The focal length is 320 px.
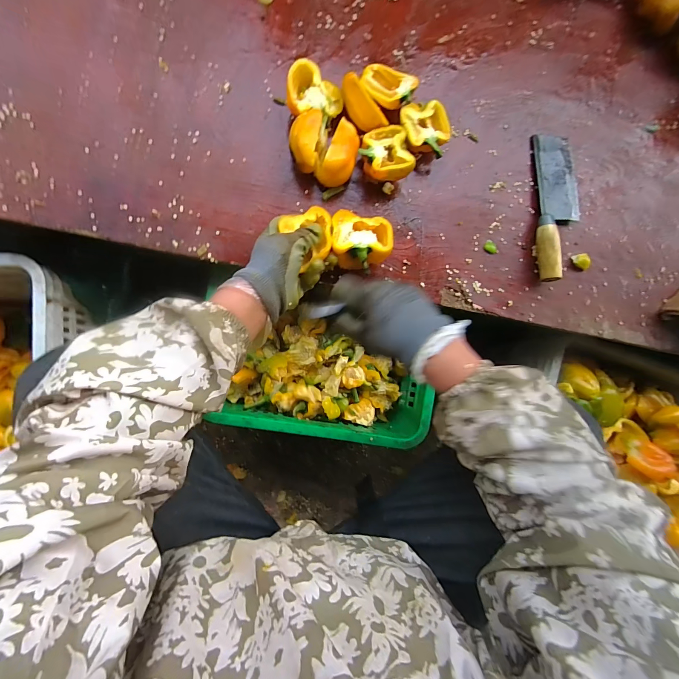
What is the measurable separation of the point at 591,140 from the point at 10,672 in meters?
0.77

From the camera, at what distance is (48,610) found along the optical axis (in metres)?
0.15

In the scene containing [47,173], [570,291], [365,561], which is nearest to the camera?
[365,561]

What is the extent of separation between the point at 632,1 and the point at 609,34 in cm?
6.1

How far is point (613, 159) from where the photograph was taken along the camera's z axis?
48.9cm

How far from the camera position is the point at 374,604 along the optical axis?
9.62 inches

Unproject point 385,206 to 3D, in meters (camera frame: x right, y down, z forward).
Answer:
(0.065, -0.188, 0.447)

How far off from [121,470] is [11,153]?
439 mm

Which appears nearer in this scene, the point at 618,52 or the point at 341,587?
the point at 341,587

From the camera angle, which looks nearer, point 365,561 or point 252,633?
point 252,633

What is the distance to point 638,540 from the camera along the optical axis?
0.22 m

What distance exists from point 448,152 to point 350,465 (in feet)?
2.17

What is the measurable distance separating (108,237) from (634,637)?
0.60m

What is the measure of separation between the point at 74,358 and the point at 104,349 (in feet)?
0.06

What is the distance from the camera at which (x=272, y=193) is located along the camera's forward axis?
1.410 ft

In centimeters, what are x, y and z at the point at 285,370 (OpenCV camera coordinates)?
(-9.0, 5.2, 53.1)

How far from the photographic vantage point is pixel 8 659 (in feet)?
0.44

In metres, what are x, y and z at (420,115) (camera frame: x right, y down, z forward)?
(0.108, -0.299, 0.422)

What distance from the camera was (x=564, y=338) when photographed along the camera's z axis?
0.54 meters

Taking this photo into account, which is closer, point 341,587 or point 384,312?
point 341,587

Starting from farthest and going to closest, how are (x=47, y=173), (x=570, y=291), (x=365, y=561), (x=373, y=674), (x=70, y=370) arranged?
(x=570, y=291) → (x=47, y=173) → (x=365, y=561) → (x=70, y=370) → (x=373, y=674)

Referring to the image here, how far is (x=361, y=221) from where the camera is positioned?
40.1 centimetres

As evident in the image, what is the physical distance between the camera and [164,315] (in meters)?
0.30
